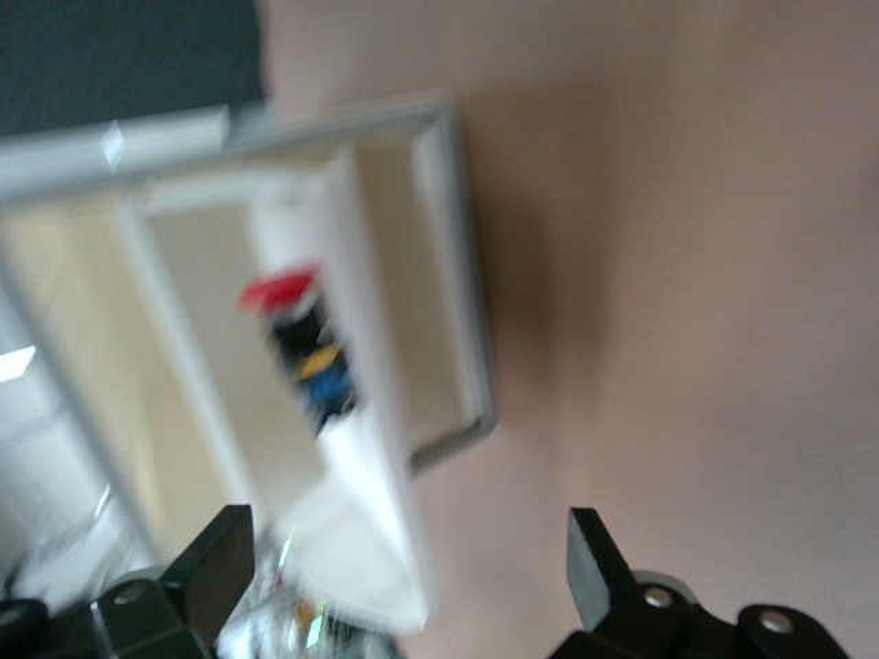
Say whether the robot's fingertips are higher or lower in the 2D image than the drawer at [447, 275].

Lower

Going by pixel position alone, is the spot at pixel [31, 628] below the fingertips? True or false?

True

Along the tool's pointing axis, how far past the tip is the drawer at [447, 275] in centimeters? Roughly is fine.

26 centimeters

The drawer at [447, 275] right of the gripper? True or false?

True

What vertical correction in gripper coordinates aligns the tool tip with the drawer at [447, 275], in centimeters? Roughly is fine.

Up: 9 centimeters

